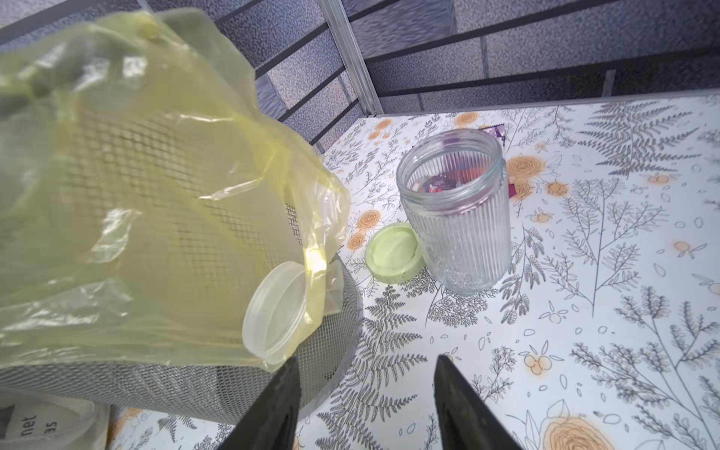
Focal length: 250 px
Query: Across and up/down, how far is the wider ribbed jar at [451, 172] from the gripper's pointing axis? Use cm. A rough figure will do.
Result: right by 7 centimeters, up by 3 centimeters
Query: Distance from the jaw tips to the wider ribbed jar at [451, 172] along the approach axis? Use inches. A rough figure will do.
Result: roughly 6 inches
